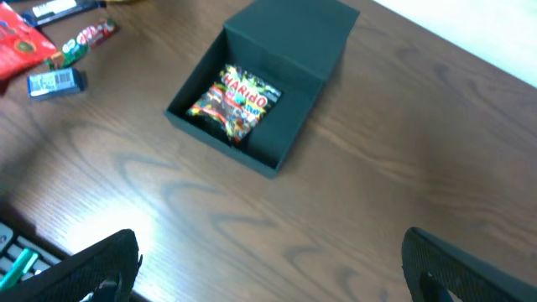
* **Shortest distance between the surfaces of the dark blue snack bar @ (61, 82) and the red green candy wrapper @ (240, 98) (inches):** 7.6
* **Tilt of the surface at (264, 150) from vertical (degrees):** 90
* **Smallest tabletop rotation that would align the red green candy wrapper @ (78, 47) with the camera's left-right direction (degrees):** 48
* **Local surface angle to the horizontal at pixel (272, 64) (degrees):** 84
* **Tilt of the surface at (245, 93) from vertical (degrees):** 90
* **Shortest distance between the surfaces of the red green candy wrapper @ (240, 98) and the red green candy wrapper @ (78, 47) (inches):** 8.4
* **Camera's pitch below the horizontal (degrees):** 75
